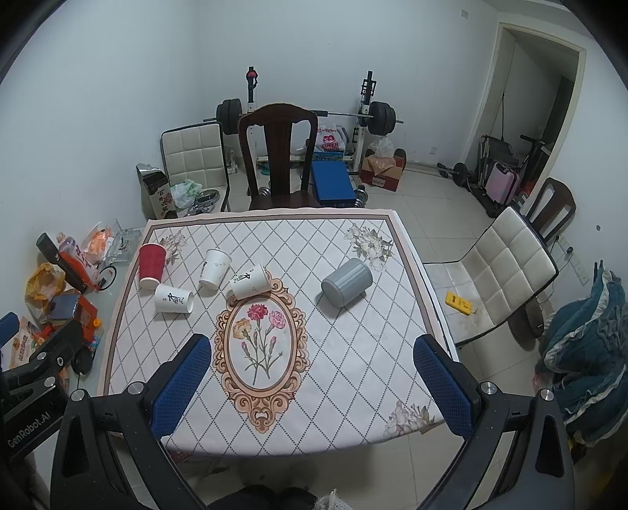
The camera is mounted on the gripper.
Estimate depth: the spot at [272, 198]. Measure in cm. Somewhere near 136.3 centimetres.
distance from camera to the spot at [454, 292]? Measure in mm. Maybe 981 millimetres.
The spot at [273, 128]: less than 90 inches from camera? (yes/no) Yes.
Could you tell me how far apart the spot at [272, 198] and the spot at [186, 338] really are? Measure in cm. Roughly 103.5 centimetres in a straight line.
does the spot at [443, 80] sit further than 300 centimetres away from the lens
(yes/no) No.
